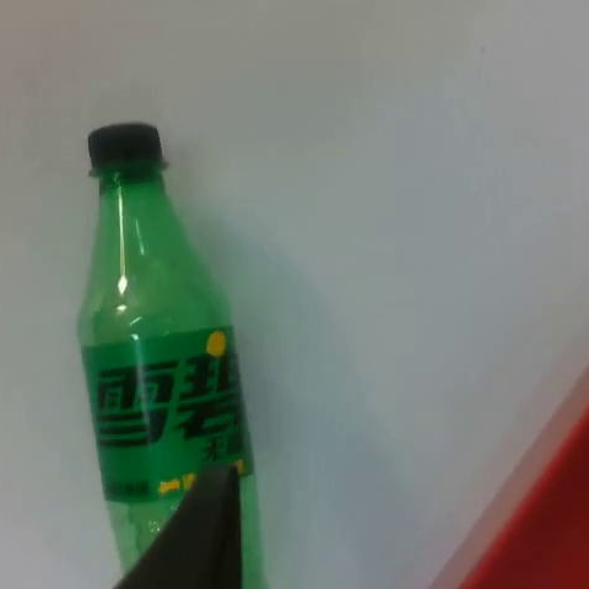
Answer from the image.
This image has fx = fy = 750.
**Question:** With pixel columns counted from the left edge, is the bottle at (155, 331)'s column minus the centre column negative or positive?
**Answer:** negative

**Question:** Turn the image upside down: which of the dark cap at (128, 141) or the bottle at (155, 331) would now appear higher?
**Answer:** the bottle

